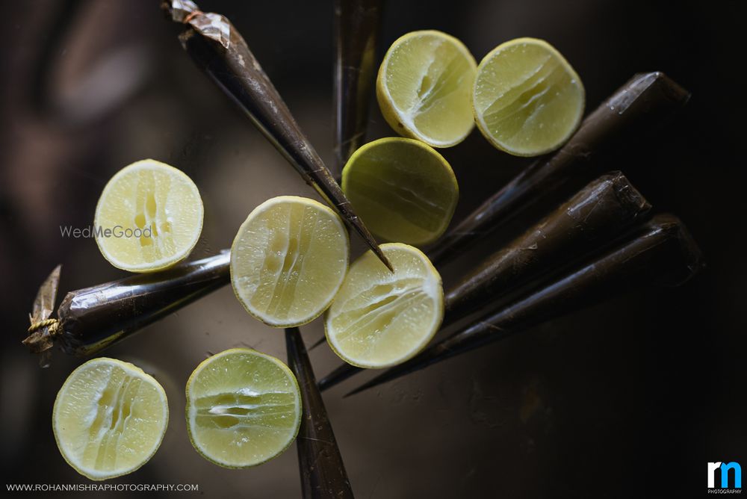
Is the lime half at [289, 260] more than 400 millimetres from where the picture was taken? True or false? False
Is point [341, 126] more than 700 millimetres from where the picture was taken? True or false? False
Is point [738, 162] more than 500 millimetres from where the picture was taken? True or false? False
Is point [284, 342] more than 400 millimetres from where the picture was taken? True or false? False
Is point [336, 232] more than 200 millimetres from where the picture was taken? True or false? True
